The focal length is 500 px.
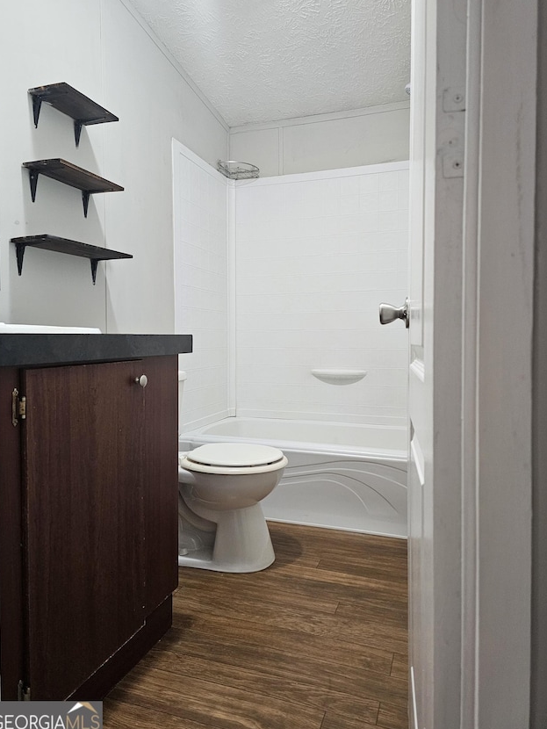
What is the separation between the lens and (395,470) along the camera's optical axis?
2.41 m

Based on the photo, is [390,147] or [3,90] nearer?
[3,90]

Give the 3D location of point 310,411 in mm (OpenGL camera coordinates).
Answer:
(249, -318, -3361)

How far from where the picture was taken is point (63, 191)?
188cm

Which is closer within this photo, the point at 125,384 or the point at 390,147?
the point at 125,384

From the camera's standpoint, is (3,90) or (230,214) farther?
(230,214)

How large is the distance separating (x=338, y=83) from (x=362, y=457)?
217 cm

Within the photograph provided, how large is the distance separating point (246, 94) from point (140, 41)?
830mm

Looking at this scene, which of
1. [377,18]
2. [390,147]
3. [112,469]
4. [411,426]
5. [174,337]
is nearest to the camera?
[411,426]

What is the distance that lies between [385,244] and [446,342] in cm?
290

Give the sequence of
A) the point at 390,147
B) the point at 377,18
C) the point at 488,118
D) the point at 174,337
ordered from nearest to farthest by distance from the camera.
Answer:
the point at 488,118
the point at 174,337
the point at 377,18
the point at 390,147

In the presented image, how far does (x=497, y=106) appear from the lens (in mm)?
391

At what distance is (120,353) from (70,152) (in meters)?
1.10

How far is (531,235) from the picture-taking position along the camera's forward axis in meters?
0.39

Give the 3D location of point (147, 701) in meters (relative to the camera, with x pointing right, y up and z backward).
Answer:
(-0.33, -0.88, -1.29)

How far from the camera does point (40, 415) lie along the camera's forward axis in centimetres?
101

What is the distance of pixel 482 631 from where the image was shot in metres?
0.42

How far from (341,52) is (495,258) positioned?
271 centimetres

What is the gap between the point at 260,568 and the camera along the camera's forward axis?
2.07 m

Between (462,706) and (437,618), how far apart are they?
0.07m

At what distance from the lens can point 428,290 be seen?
0.54 metres

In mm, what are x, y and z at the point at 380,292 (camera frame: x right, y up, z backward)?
(690, 467, -3206)

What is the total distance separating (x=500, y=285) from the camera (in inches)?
15.7
